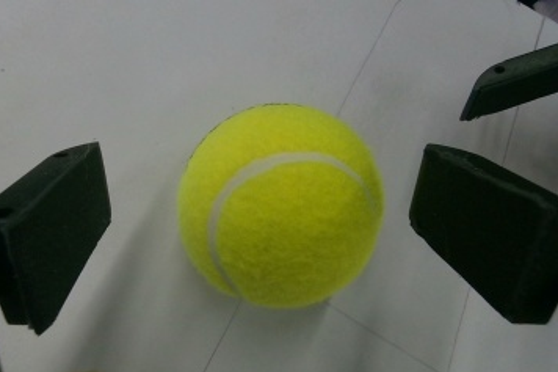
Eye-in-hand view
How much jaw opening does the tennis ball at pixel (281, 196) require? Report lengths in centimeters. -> Approximately 5.7 centimeters.
